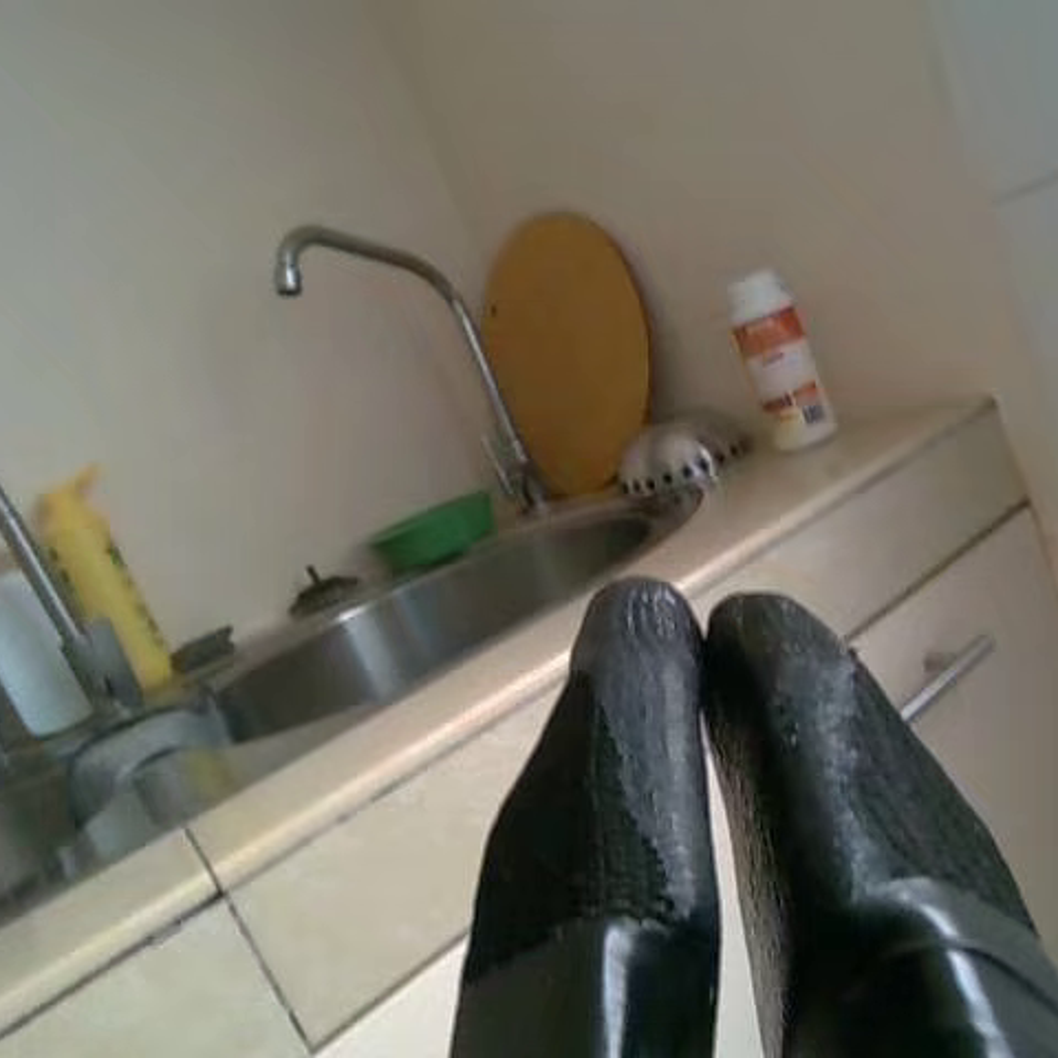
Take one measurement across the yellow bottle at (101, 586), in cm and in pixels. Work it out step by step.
Actual size ≈ 18.3 cm
Opposite edges: (63, 486), (137, 678)
Size in pixels = √((137 − 63)² + (678 − 486)²) = 206 px
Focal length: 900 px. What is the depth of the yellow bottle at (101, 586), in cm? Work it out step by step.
Distance from the camera = focal length × actual size / size in pixels = 900 × 18.3 / 206 = 80.0 cm
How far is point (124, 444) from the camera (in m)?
0.853
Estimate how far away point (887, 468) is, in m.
0.560
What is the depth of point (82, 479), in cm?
81.9
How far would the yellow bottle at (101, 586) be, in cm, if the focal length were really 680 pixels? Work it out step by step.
Distance from the camera = focal length × actual size / size in pixels = 680 × 18.3 / 206 = 60.4 cm
